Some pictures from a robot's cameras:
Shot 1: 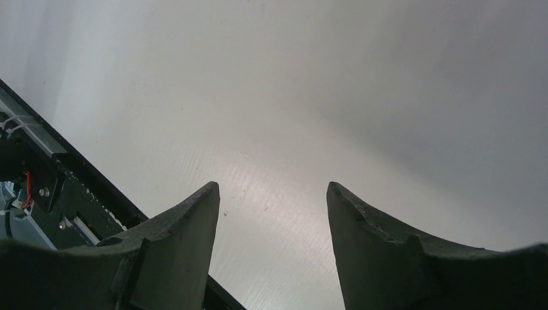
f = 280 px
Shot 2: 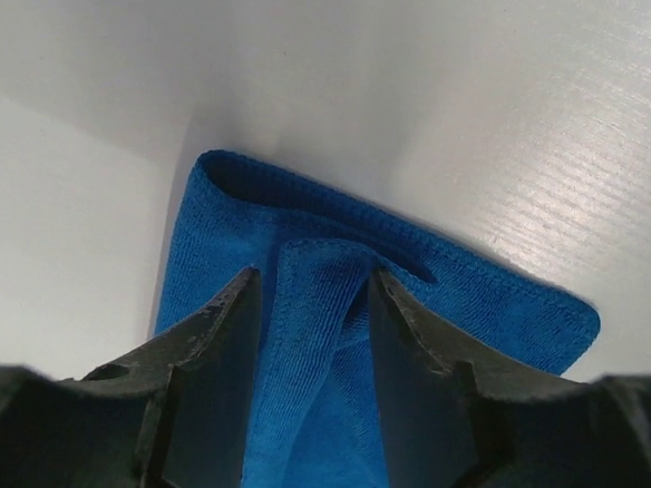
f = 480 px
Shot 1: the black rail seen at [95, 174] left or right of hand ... left
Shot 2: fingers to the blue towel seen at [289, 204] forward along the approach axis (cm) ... 2
